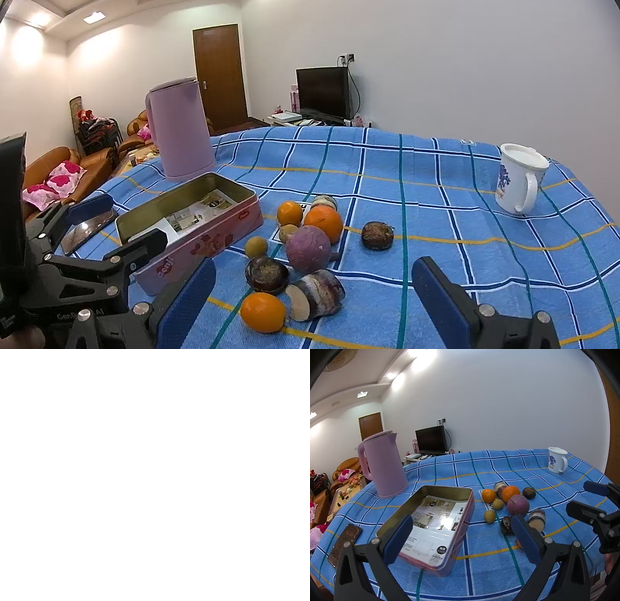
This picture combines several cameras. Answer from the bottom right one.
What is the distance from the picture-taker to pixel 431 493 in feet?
1.093

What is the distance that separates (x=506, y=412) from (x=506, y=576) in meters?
1.528

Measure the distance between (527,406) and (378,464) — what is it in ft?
4.850

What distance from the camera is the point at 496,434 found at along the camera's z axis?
1.405m

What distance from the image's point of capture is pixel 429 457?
2.027m

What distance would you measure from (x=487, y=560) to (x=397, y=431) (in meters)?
3.580

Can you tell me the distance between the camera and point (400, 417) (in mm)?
2471

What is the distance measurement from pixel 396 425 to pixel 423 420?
1285 mm

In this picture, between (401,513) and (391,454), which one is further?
(391,454)

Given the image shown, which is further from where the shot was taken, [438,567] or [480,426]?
[480,426]

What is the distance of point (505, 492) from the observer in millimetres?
271

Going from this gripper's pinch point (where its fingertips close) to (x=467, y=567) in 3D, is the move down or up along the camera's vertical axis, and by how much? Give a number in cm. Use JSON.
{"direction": "down", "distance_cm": 10.3}

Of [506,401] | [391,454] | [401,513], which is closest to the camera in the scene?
[401,513]

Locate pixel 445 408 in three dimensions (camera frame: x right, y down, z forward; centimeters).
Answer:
(-27.4, -118.8, 165.6)

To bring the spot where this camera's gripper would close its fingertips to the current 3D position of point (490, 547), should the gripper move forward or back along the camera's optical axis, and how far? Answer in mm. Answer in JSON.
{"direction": "forward", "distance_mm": 52}

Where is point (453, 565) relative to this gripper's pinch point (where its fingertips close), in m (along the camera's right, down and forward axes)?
(-0.014, 0.101, 0.026)

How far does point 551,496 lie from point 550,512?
0.236 feet

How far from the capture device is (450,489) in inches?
11.93

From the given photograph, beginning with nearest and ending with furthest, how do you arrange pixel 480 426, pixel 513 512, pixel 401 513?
pixel 513 512, pixel 401 513, pixel 480 426

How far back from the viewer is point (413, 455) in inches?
89.50

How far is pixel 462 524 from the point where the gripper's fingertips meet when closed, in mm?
80

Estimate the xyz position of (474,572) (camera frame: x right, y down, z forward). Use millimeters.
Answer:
(19, 142, 145)

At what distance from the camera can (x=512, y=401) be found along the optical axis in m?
1.080

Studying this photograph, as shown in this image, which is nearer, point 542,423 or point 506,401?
point 542,423

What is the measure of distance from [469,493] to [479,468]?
208mm

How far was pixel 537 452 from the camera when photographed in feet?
1.606

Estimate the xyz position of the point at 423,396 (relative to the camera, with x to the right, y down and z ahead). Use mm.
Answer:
(-740, -1647, 1764)
